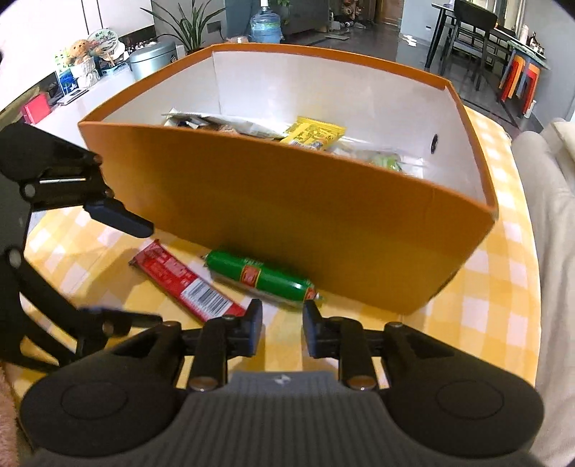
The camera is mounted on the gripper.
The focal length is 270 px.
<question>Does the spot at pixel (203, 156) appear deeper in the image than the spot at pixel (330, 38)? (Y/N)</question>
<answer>N</answer>
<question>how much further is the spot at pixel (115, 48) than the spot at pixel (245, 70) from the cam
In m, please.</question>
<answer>0.71 meters</answer>
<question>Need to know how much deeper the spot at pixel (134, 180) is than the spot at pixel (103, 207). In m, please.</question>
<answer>0.05 meters</answer>
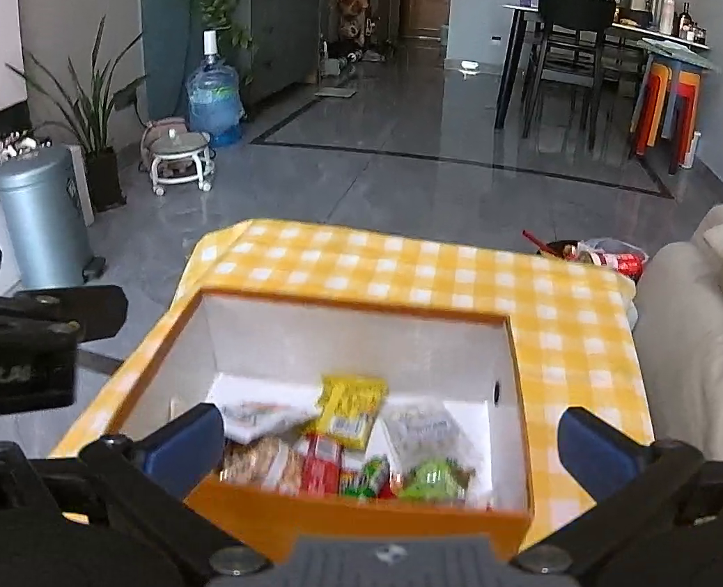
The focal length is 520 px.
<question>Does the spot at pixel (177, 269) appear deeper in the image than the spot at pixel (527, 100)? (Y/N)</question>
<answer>N</answer>
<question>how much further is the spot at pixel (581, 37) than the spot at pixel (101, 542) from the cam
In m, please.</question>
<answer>2.86 meters</answer>
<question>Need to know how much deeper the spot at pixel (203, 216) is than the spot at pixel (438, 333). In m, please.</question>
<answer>1.33 meters</answer>
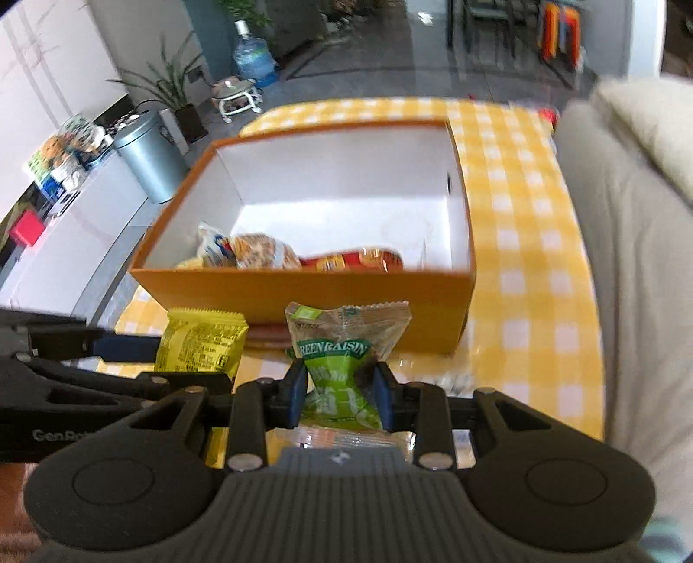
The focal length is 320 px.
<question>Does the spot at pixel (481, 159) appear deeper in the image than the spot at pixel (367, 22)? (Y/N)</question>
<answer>N</answer>
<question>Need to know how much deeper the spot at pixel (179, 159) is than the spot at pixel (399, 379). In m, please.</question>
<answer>1.00 meters</answer>
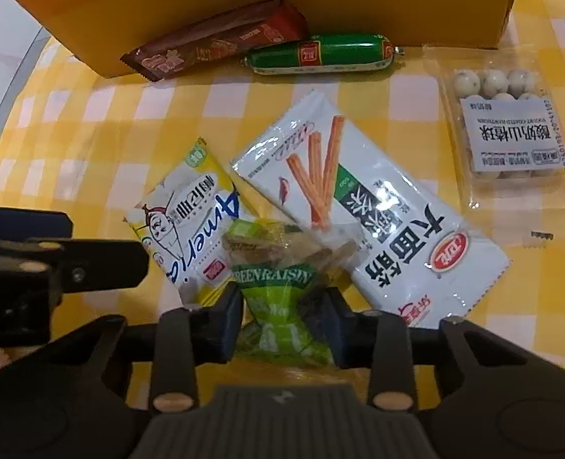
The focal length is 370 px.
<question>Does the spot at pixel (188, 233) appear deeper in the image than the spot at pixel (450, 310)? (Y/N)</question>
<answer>Y</answer>
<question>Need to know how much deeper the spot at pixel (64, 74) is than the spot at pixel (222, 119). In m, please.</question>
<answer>0.06 meters</answer>
